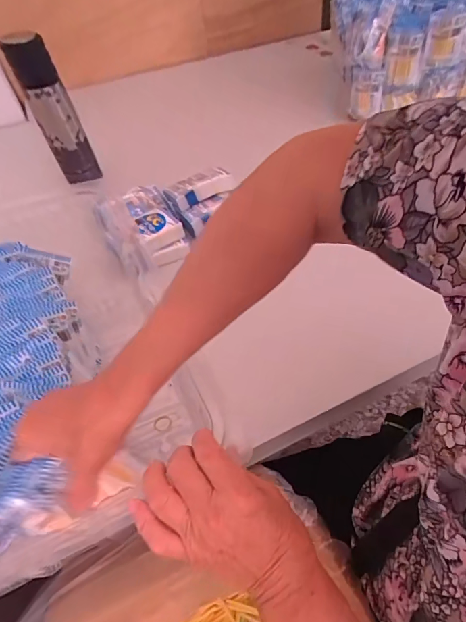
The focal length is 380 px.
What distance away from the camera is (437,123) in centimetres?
21.2

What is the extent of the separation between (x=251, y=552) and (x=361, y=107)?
93.8 centimetres

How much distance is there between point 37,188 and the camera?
1.22 meters

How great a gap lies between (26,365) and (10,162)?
0.91m

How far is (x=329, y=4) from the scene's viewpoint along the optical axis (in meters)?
1.23

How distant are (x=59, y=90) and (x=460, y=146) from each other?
718 mm

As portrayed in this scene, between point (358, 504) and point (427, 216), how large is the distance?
0.34m

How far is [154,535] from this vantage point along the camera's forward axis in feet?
0.82

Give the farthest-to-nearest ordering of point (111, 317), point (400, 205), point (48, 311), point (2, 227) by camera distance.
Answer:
point (2, 227) → point (111, 317) → point (48, 311) → point (400, 205)

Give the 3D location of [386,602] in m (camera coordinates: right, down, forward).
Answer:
(0.136, 0.260, 0.292)

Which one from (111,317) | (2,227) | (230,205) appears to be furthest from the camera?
(2,227)

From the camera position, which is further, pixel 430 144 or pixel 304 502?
pixel 304 502

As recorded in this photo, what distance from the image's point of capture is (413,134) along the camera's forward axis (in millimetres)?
218

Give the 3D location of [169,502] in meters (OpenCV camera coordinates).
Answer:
(-0.042, 0.132, 0.253)

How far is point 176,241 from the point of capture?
65.2 centimetres

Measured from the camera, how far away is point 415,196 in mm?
219

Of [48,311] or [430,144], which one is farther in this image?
[48,311]

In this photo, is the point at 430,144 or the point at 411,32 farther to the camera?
the point at 411,32

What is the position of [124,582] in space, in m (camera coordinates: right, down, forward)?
(-0.104, 0.264, 0.352)

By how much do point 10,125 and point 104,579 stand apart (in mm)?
1088

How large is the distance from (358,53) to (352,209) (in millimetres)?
700

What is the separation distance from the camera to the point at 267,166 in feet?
0.92

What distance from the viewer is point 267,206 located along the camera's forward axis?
11.15 inches
